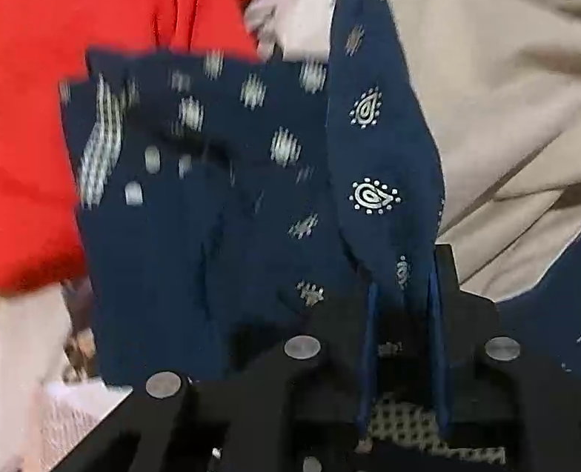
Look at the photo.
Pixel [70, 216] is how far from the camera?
222 mm
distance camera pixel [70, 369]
207 mm
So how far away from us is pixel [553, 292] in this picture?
147 mm
